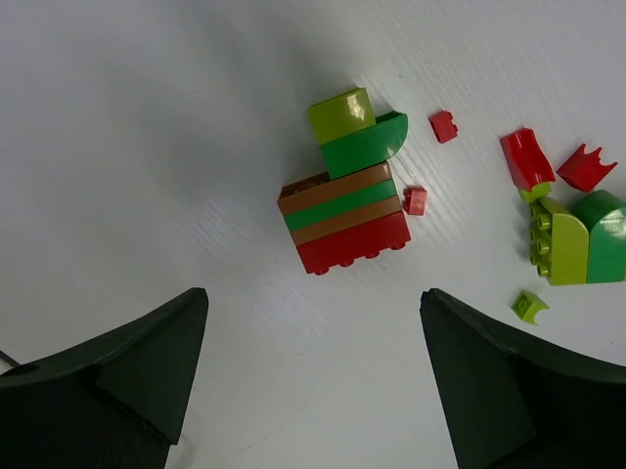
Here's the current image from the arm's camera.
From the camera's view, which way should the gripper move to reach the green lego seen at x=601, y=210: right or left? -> Right
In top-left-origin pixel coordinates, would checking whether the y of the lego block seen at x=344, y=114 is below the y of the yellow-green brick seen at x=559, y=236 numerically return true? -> Yes
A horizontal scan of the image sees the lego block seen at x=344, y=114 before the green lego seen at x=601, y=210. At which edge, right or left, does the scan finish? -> Right
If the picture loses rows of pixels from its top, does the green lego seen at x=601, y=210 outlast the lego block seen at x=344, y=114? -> Yes
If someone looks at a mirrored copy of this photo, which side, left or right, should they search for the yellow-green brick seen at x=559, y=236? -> Left
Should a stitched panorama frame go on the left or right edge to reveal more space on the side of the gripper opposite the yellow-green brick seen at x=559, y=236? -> Left
